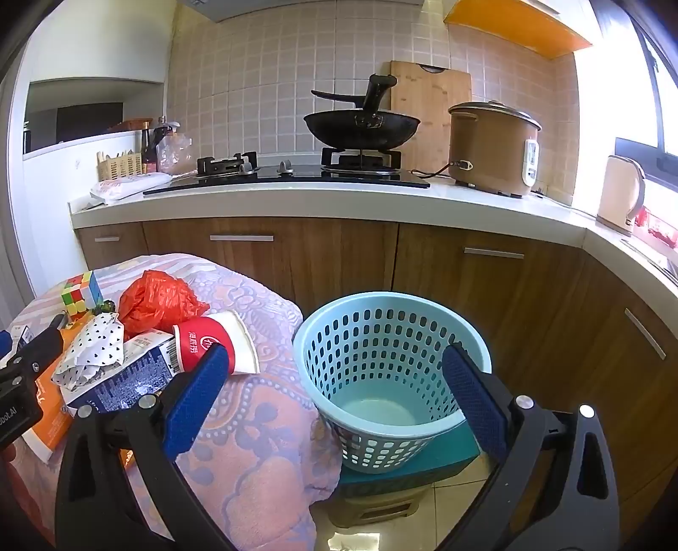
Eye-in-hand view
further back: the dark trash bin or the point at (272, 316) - Not in this picture.
light blue perforated basket in frame - Yes.
the point at (312, 413) camera range - 9.2 in.
teal stool visible - Yes.
kitchen counter (x, y) - (297, 199)
